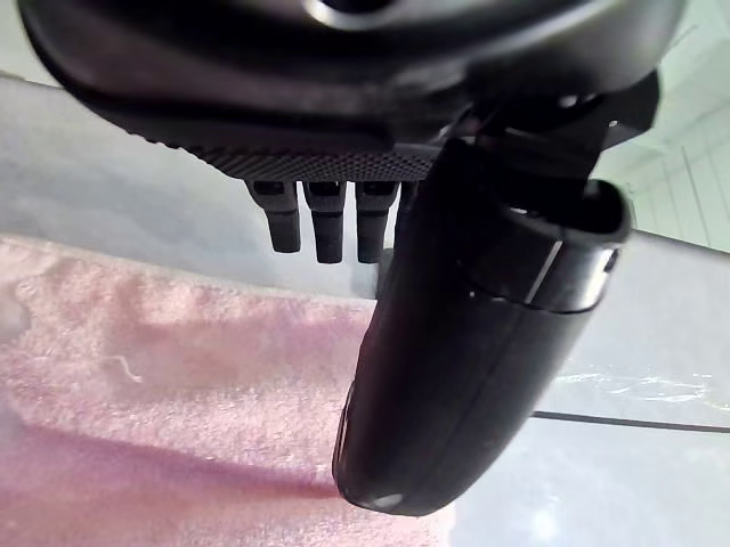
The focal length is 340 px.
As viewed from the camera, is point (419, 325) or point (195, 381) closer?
point (419, 325)

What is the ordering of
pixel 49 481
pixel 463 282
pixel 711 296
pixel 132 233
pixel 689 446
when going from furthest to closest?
pixel 711 296 > pixel 689 446 > pixel 132 233 > pixel 49 481 > pixel 463 282

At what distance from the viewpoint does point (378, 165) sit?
0.247ft

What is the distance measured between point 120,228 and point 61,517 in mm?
193

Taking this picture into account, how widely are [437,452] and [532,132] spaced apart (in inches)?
2.19

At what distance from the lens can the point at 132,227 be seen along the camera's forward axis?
267mm

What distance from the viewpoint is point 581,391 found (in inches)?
12.25

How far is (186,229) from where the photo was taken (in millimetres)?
278

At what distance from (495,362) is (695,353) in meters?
0.44

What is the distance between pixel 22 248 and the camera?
0.19m

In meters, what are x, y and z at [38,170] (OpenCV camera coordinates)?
(-0.268, -0.094, 0.264)

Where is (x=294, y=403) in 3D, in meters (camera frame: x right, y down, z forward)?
(-0.052, 0.068, 0.205)

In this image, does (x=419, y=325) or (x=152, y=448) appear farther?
(x=152, y=448)

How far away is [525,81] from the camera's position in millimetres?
47

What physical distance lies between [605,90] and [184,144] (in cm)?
6.9

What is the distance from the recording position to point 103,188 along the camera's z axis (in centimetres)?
27.3

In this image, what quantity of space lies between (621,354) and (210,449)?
1.169ft

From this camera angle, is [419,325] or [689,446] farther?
[689,446]

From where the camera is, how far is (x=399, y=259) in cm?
6.1

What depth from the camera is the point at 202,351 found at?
208mm

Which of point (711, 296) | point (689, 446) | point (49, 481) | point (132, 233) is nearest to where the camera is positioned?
point (49, 481)

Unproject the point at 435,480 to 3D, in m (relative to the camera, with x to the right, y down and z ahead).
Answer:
(0.010, 0.036, 0.066)

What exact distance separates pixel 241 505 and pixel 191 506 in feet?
0.08
